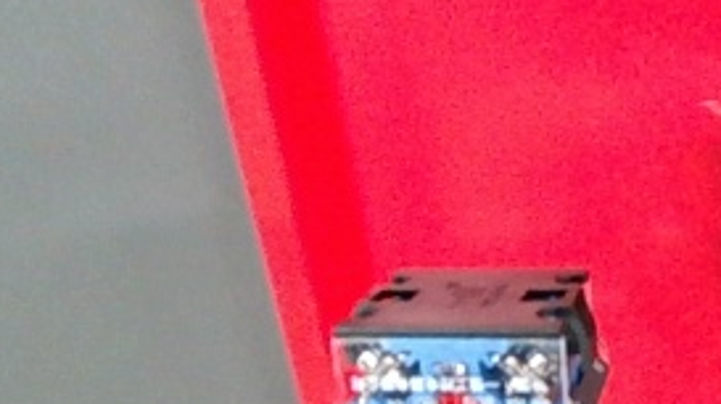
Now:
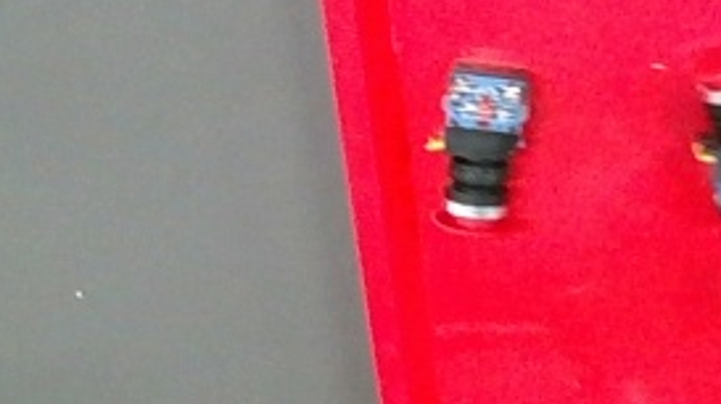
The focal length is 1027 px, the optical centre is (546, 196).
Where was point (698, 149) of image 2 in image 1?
out of view
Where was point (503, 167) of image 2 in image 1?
hidden
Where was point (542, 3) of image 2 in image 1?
[548, 24]
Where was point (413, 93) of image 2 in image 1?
[367, 155]
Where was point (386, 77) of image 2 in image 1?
[323, 137]
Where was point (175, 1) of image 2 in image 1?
[27, 30]
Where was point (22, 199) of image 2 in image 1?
out of view
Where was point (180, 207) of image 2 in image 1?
[70, 303]
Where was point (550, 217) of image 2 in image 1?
hidden
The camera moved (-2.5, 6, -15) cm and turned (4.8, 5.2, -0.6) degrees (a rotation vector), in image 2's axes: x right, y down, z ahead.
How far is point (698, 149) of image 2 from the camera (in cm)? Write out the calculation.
Same point in image 1: out of view, so can't triangulate
Depth ≈ 46.4 cm
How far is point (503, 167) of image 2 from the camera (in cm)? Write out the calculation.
Same point in image 1: hidden, so can't triangulate
Depth ≈ 46.3 cm
